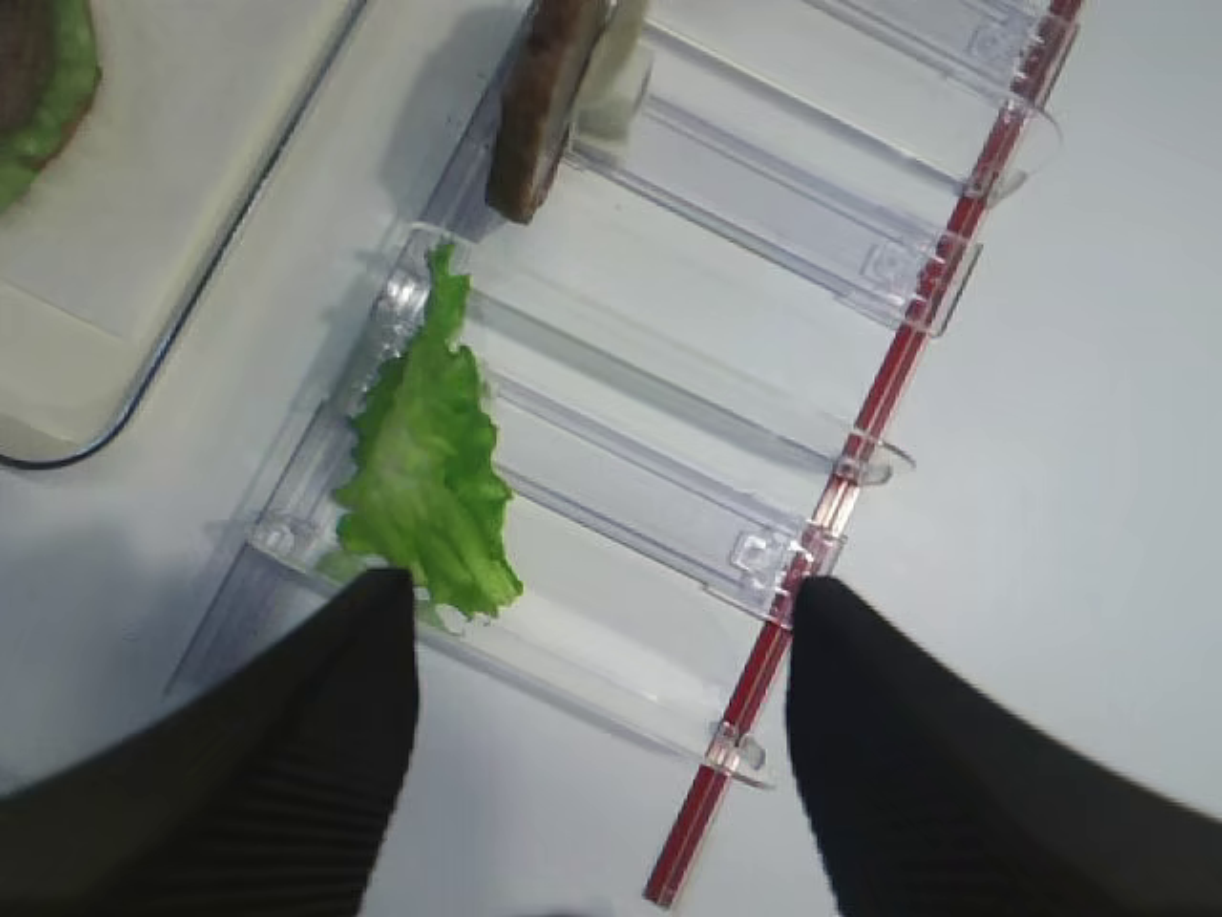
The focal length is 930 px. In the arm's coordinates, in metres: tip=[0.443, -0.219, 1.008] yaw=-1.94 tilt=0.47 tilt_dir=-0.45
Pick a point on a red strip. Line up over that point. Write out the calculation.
Red strip: pixel (833, 511)
Spot straight below the gripper: (586, 551)
Gap right in the picture ~ 0.089 m
Gap up in the picture ~ 0.014 m
Picture right, in the arm's axes = (cos(yaw), sin(yaw)) = (cos(-1.94), sin(-1.94)) = (-0.361, -0.933)
Picture up, in the arm's axes = (-sin(yaw), cos(yaw)) = (0.933, -0.361)
Move = gap right * picture right + gap up * picture up = 0.089 * (-0.361, -0.933) + 0.014 * (0.933, -0.361) = (-0.019, -0.088) m
Target = tip + move = (0.443, -0.219) + (-0.019, -0.088) = (0.424, -0.307) m
Length of the move = sqrt((-0.019)**2 + (-0.088)**2) = 0.090 m
Already lined up (within 0.02 m)? 0.090 >= 0.02, so no
